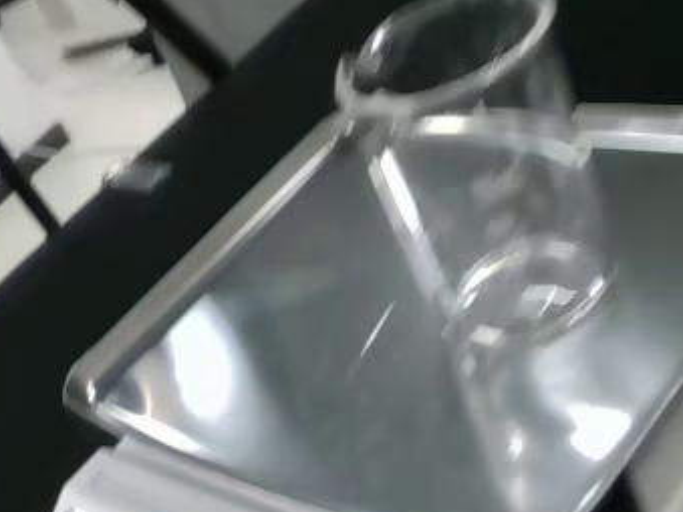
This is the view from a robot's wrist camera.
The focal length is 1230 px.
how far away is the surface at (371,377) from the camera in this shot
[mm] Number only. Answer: 342
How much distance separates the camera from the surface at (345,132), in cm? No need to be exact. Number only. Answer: 45
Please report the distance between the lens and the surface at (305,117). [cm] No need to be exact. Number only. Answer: 64
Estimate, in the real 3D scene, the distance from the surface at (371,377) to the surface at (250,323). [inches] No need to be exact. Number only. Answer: 2
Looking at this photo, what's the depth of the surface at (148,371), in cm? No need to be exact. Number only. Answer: 38
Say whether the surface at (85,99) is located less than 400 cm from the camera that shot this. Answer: Yes
